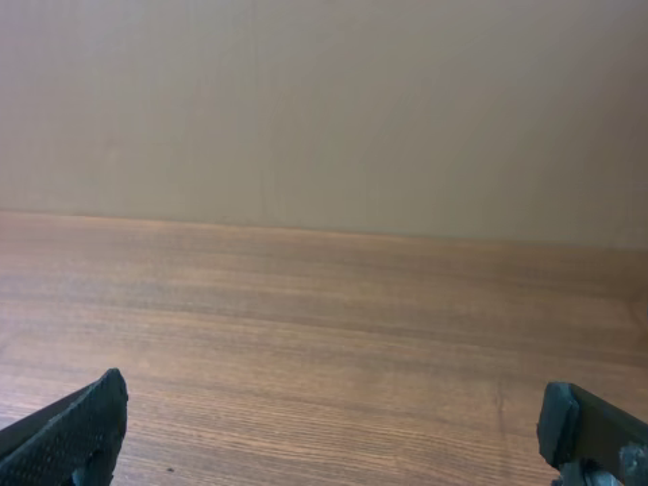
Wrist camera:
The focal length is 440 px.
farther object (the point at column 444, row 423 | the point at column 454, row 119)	point at column 454, row 119
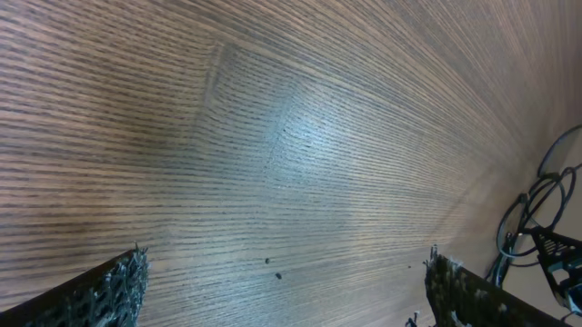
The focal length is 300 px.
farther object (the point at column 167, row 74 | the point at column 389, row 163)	point at column 389, row 163
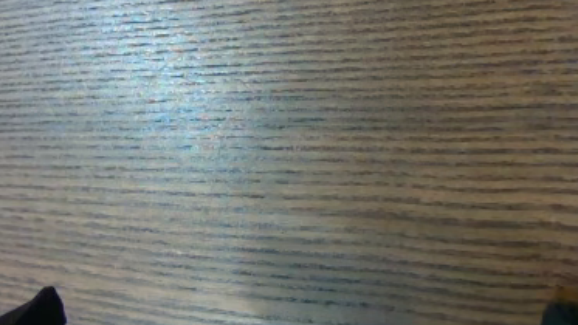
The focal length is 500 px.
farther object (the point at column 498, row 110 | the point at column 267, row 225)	point at column 267, row 225
